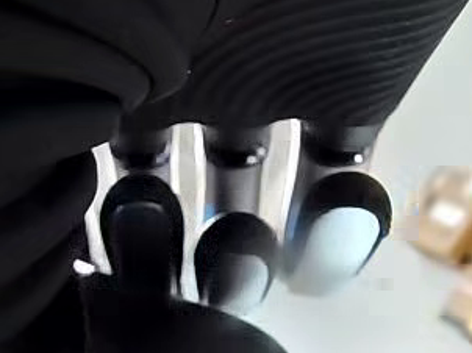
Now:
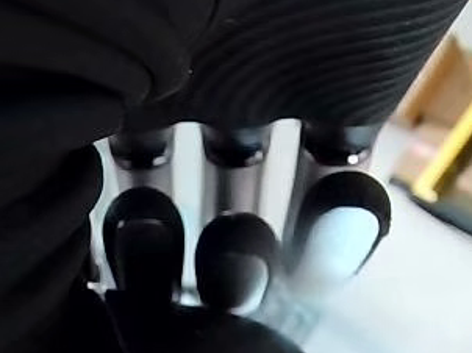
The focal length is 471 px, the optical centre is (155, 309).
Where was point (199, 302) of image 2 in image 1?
on the gripper
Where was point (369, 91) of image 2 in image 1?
on the gripper
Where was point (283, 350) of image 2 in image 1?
on the gripper
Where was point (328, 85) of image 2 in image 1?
on the gripper
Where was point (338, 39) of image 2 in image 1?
on the gripper
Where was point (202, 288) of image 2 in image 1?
on the gripper
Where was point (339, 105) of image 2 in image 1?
on the gripper
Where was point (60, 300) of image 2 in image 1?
on the gripper
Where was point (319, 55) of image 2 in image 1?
on the gripper
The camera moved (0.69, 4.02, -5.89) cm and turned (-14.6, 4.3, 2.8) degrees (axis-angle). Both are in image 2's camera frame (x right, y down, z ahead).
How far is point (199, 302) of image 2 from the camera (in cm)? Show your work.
Same point in image 1: it moves with the camera, so can't triangulate
Depth by eye: about 12.1 cm
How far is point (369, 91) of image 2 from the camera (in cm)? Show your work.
Same point in image 1: it moves with the camera, so can't triangulate
Depth by eye: about 8.8 cm
